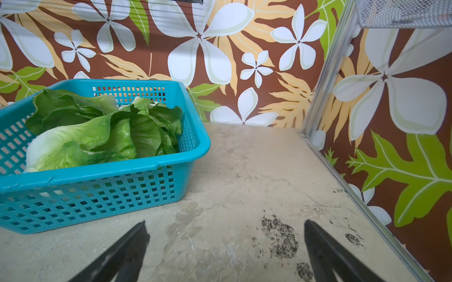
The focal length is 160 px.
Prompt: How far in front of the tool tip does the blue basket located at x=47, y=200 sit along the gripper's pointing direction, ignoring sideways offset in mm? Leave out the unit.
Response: 54

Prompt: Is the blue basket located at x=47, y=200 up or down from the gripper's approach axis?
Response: down

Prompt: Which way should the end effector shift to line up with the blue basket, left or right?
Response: left

